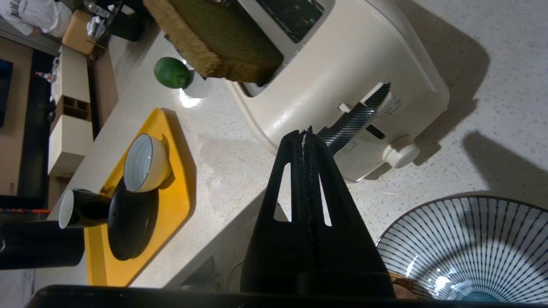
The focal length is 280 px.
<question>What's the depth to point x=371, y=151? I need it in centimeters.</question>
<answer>Depth: 24.1 cm.</answer>
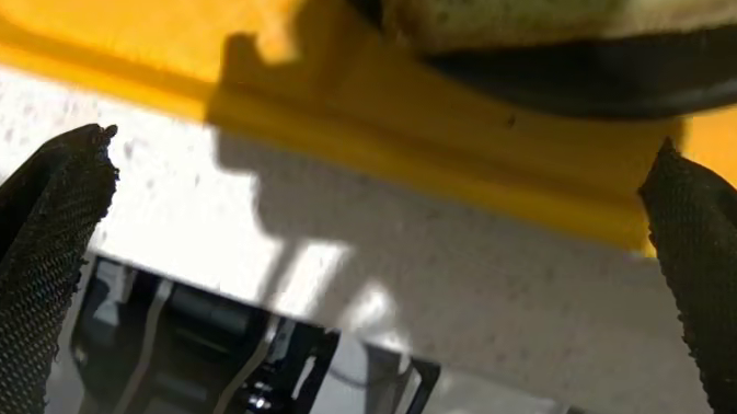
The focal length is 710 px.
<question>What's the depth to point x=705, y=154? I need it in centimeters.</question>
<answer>Depth: 20.6 cm.</answer>
